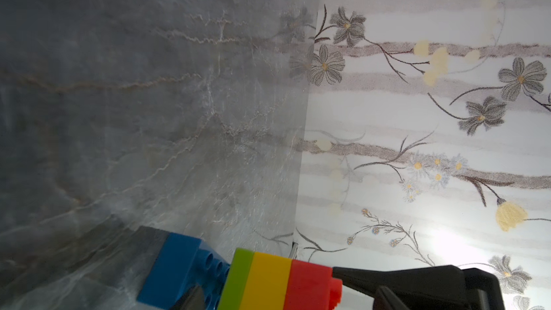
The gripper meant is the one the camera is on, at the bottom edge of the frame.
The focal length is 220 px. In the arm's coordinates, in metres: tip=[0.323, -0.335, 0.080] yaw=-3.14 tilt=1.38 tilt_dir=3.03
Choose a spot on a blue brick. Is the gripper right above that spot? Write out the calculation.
Blue brick: pixel (172, 272)
Where the gripper would land: (285, 298)
Gap right in the image: about 0.003 m
Gap up in the image: about -0.003 m
Image right, in the arm's axes = (cos(yaw), sin(yaw)) = (cos(-3.14), sin(-3.14)) = (-1.000, -0.002)
Image up, in the arm's axes = (-sin(yaw), cos(yaw)) = (0.002, -1.000)
Move = gap right * image right + gap up * image up = 0.003 * (-1.000, -0.002) + (-0.003) * (0.002, -1.000) = (-0.003, 0.003) m
Target = tip + move = (0.323, -0.335) + (-0.003, 0.003) = (0.320, -0.332) m
Length of the move = sqrt((-0.003)^2 + 0.003^2) = 0.004 m
Lined up (within 0.02 m)? 0.004 < 0.02, so yes
